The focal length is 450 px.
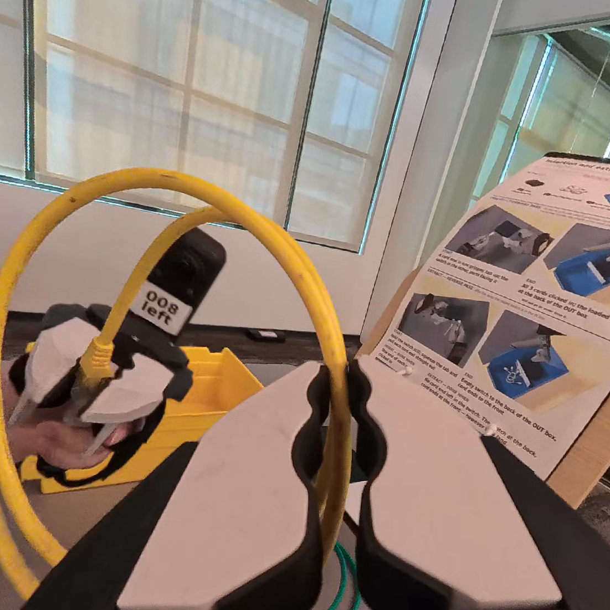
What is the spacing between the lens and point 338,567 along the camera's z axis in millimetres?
466

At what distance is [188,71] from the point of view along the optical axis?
9.737 feet

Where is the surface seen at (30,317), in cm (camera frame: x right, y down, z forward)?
(-159.7, 12.8, 282.7)

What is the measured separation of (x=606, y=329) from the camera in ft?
1.278

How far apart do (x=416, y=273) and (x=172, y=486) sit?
55.8cm

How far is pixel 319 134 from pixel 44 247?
1.922 meters

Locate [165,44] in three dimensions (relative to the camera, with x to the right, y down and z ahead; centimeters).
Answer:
(-73.9, -136.4, 288.3)

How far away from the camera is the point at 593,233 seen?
0.460 meters

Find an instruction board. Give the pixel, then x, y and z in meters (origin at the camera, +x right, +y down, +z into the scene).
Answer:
[562,318], at (0.256, 0.018, 0.425)

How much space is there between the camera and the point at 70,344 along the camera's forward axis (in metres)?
0.247

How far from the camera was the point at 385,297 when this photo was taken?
12.582 ft

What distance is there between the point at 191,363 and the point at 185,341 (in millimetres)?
2409

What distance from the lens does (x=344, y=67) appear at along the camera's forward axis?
3409 mm

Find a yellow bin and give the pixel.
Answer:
(205, 410)

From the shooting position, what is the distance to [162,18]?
9.332 ft
